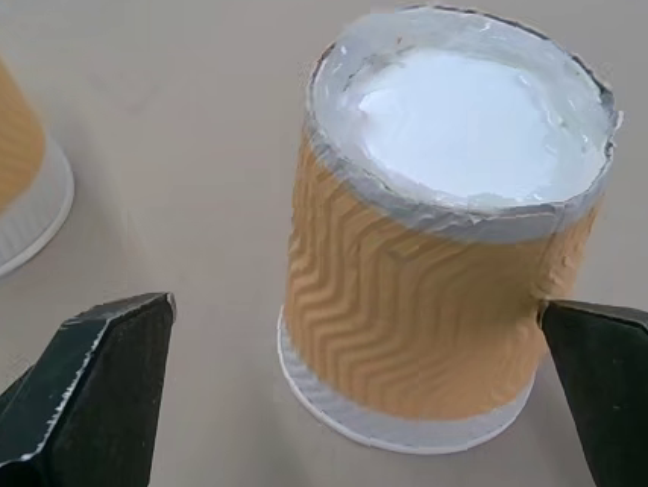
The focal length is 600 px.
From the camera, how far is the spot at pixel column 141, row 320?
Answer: Measured from the camera, the spot at pixel column 141, row 320 is 85 mm away.
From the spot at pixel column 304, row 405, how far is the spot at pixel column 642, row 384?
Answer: From the spot at pixel column 304, row 405 to the spot at pixel column 642, row 384 it is 92 mm.
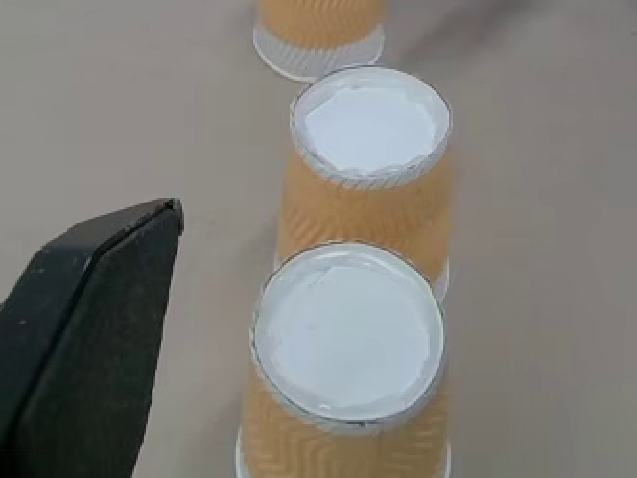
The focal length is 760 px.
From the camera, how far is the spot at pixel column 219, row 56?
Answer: Measured from the camera, the spot at pixel column 219, row 56 is 382 mm away.
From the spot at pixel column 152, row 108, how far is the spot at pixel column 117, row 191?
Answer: From the spot at pixel column 152, row 108 to the spot at pixel column 117, row 191 it is 52 mm.
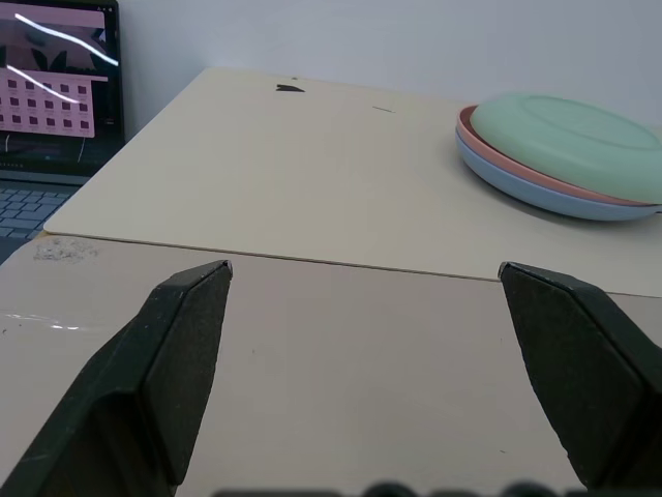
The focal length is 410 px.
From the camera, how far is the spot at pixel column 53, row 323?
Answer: Measured from the camera, the spot at pixel column 53, row 323 is 186 mm away.
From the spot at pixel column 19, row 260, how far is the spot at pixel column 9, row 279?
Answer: From the spot at pixel column 19, row 260 to the spot at pixel column 9, row 279 it is 15 mm.
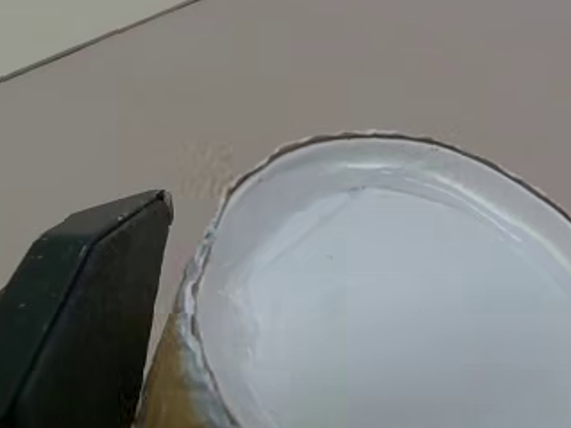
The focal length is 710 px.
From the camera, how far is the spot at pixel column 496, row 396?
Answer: Measured from the camera, the spot at pixel column 496, row 396 is 73 mm away.
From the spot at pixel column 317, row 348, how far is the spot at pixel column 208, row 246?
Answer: From the spot at pixel column 317, row 348 to the spot at pixel column 208, row 246 it is 16 mm.
